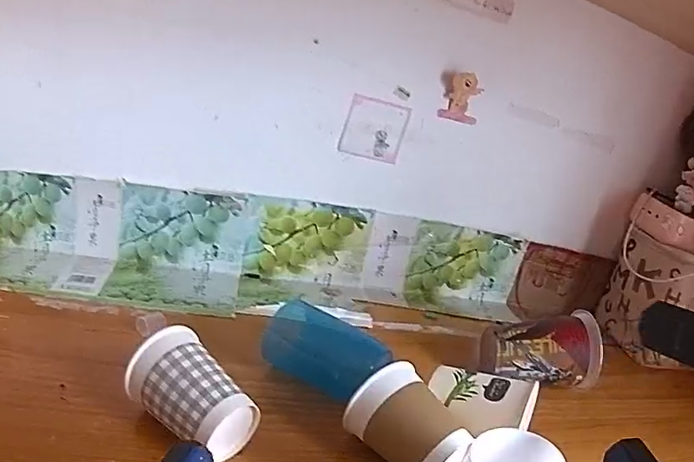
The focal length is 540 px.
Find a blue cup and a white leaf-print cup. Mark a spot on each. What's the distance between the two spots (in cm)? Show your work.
Blue cup: at (322, 351), depth ≈ 44.2 cm
White leaf-print cup: at (483, 391), depth ≈ 42.2 cm
Offset in the image plane ≈ 13.5 cm
Depth offset = 44.2 - 42.2 = 2.0 cm
Straight-line distance = √(offset in the image plane² + depth offset²) = √(13.5² + 2.0²) = 13.6 cm
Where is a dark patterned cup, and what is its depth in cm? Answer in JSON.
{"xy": [545, 351], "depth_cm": 52.9}
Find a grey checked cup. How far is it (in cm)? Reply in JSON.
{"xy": [188, 391], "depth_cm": 33.3}
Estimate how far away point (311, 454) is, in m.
0.389
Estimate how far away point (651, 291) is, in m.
0.671
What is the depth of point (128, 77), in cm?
49.5
